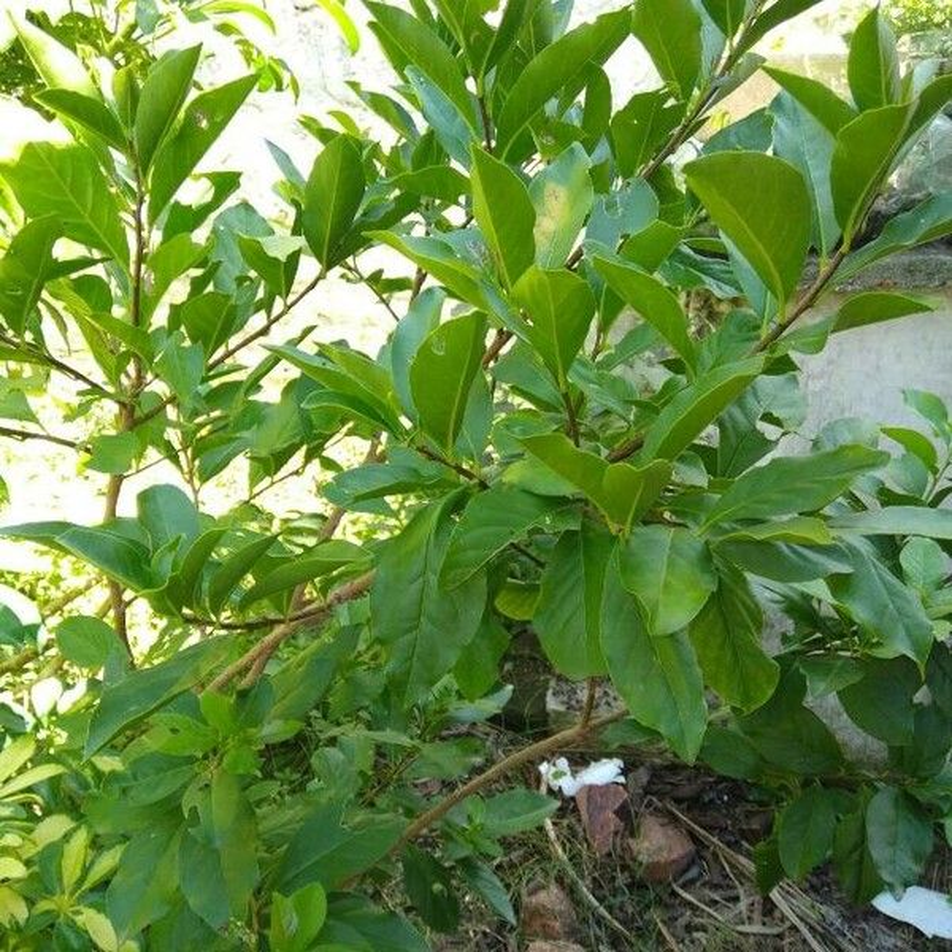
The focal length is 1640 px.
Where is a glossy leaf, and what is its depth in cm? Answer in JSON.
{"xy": [757, 211], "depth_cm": 94.7}
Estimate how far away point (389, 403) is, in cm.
104.7
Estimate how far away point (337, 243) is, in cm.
127.0
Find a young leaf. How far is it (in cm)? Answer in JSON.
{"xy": [652, 671], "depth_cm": 101.5}
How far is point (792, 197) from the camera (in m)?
0.94
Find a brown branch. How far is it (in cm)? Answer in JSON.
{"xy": [502, 768], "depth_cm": 142.3}
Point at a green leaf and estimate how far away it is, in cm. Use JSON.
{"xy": [422, 605], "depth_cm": 107.3}
